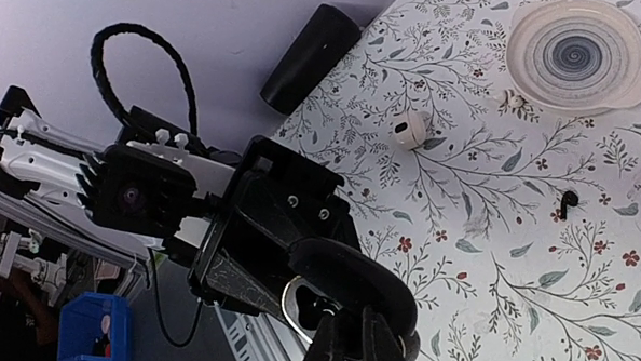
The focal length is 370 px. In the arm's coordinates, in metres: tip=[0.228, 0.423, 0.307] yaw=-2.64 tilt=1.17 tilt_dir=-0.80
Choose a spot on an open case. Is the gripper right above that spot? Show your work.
Open case: at (356, 285)
Where the gripper would land: (517, 345)
Offset right in the image ≈ -0.004 m
Offset up in the image ≈ 0.016 m
Image right, in the arm's axes = (cos(yaw), sin(yaw)) = (cos(-2.64), sin(-2.64)) = (-0.877, -0.481)
Image up, in the arm's axes = (-sin(yaw), cos(yaw)) = (0.481, -0.877)
Move = offset right * image right + offset up * image up = -0.004 * (-0.877, -0.481) + 0.016 * (0.481, -0.877) = (0.011, -0.012) m
Target = tip + move = (0.228, 0.423) + (0.011, -0.012) = (0.239, 0.411) m
Length of the move = sqrt(0.011^2 + (-0.012)^2) = 0.016 m
Lined up (within 0.02 m)? 0.016 < 0.02, so yes
